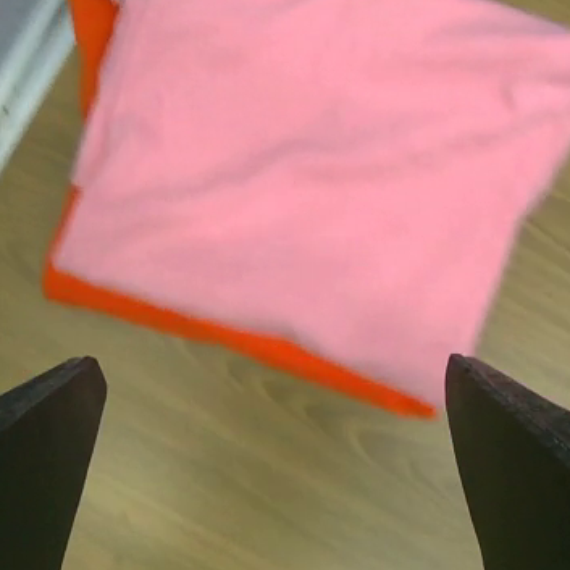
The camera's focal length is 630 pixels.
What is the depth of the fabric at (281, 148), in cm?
33.7
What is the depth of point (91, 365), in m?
0.146
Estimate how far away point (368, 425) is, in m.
0.370
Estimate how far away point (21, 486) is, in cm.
10.8
